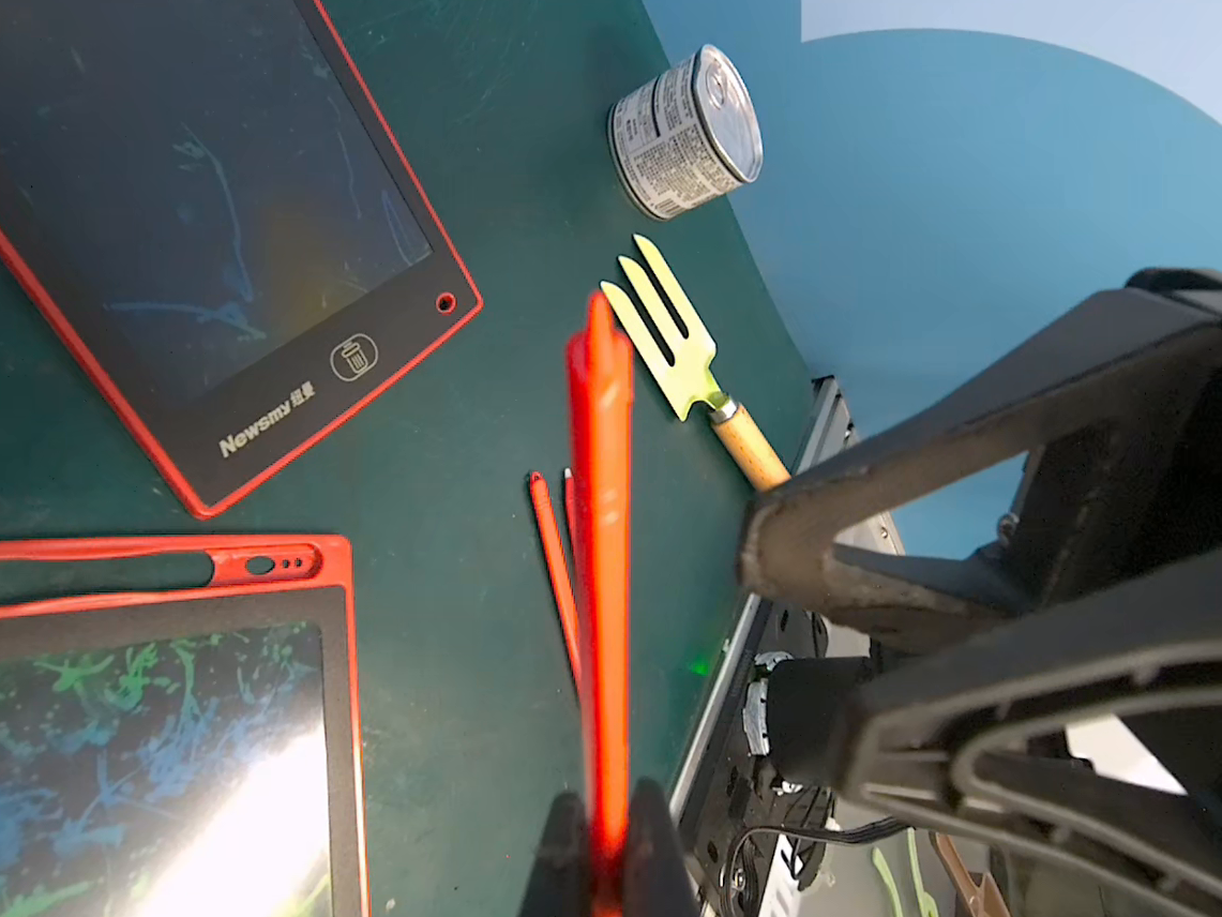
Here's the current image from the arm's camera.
To fit around the tin can at (689,134), the fingers should spread 8.9 centimetres.
From where the picture was taken, the writing tablet at (6,785) is about 15.7 centimetres away.
The camera sees the fork at (672,334) at a depth of 40.9 centimetres.
